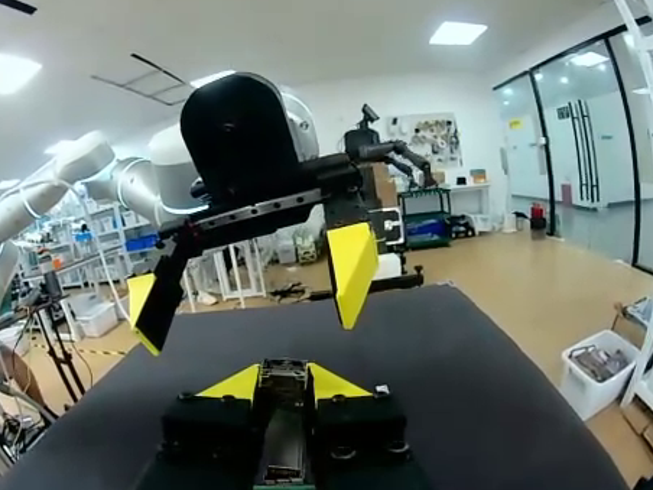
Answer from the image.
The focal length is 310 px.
What's the distance to the optical module @ x=282, y=431 from the camera position? Answer: Roughly 0.09 m.
What's the distance to pixel x=412, y=278 from the camera position? Answer: Roughly 2.41 m.
What's the distance to pixel x=226, y=68 from the camera position? Answer: Roughly 3.00 m.
What's the distance to pixel x=506, y=188 from the camera position? Answer: Roughly 4.12 m.
